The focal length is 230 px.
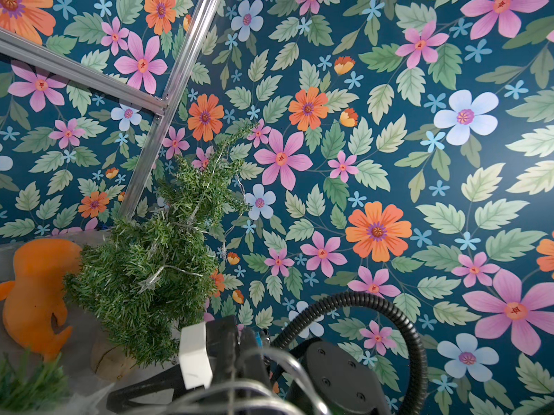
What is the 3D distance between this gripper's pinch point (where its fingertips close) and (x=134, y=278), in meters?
0.28

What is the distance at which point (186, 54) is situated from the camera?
58.2 centimetres

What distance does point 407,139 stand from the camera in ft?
1.63

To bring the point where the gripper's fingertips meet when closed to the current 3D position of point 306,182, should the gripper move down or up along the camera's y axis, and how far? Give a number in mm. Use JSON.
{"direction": "up", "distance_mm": 106}

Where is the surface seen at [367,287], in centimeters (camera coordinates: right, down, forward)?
(19.3, 16.6, 54.6)

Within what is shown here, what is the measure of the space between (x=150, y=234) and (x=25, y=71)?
14.49 inches

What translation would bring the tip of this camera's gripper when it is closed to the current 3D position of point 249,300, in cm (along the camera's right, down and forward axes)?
(-6.7, 19.0, 53.9)

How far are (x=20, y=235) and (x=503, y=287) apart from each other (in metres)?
1.01

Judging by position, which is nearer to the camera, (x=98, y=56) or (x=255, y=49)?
(x=98, y=56)

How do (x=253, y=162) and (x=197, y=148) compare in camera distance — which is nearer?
(x=253, y=162)

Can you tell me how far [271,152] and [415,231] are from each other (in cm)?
34.2

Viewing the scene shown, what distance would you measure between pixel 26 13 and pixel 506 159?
32.15 inches

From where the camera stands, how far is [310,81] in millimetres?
537

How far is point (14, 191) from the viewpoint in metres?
0.42

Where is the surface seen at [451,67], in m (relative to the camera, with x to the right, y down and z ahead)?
(0.303, -0.232, 0.463)

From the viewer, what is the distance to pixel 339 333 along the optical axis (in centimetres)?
57.0

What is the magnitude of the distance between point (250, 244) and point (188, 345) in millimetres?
467

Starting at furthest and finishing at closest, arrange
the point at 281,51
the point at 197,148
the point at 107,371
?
the point at 197,148 → the point at 281,51 → the point at 107,371

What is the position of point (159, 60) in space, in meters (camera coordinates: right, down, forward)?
(-0.295, -0.345, 0.545)

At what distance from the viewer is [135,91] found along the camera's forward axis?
509 millimetres

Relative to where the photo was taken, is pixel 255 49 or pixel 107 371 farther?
pixel 255 49

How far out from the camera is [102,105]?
485mm

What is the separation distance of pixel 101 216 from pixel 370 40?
2.655ft

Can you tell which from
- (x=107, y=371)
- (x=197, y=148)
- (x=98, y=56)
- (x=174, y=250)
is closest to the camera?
(x=174, y=250)

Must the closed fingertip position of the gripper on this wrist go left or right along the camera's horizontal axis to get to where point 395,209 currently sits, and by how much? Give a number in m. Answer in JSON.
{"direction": "right", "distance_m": 0.251}

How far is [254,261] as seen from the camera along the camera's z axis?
618mm

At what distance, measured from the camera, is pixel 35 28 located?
328mm
